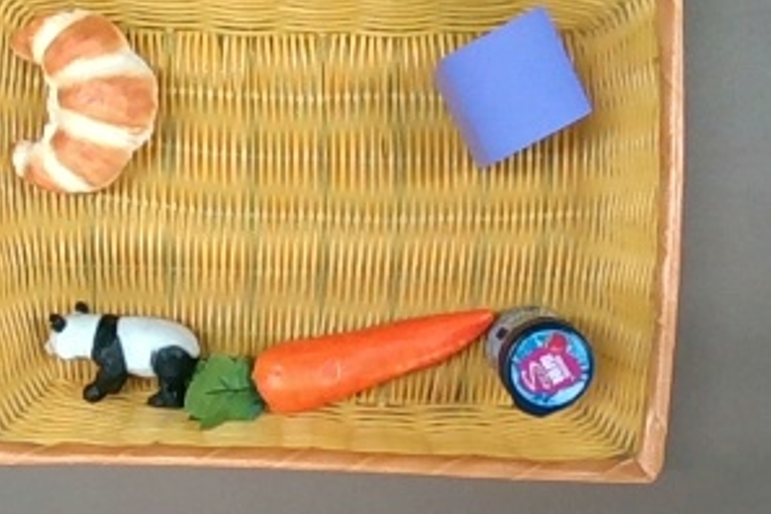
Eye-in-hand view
- Is the block at (512, 89) too wide to fit between gripper fingers opened all the way to 4 centimeters? Write 1 for yes and 0 for no.
= 1
- To place the yellow basket at (305, 195) at the carrot at (305, 375), would a person move it down or up in the picture?
= down
- Which way along the image's horizontal axis does the croissant at (102, 89) need to go to meet the carrot at (305, 375)? Reply with left or right.
= right
- Direction check: does moving the carrot at (305, 375) to the block at (512, 89) mean going left or right in the image?
= right
- Toward the yellow basket at (305, 195): must the croissant at (102, 89) shift left or right in the frame?
= right
- On the screen, which way vertically is the croissant at (102, 89) from the carrot at (305, 375)? Up or down?
= up
